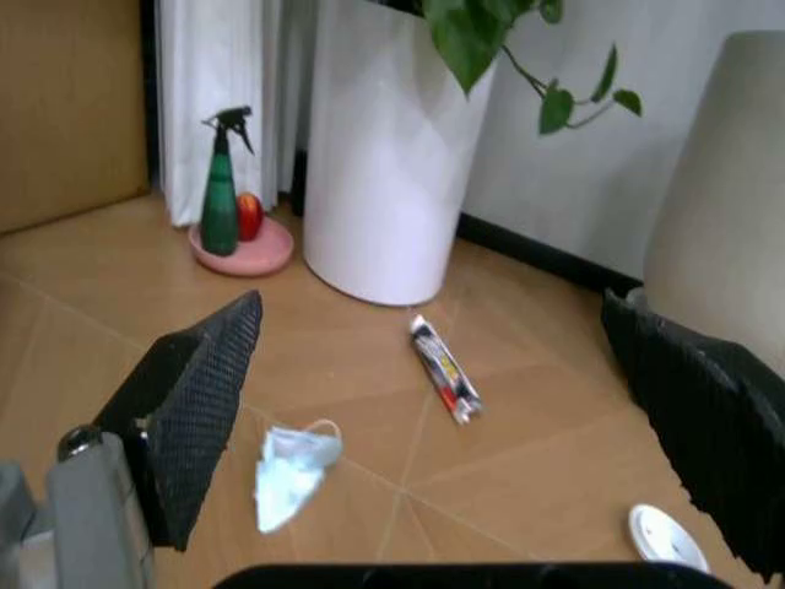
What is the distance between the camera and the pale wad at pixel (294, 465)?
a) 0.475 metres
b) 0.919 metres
a)
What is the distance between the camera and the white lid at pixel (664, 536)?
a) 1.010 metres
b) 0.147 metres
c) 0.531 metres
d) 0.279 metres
c)
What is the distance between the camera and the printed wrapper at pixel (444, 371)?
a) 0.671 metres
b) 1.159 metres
a)
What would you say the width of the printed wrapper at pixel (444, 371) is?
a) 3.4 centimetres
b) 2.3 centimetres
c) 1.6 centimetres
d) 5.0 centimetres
d)
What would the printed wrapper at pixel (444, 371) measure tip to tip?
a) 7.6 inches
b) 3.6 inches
a)
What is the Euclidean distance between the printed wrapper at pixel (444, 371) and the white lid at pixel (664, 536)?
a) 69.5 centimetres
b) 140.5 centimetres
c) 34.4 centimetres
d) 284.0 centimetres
c)
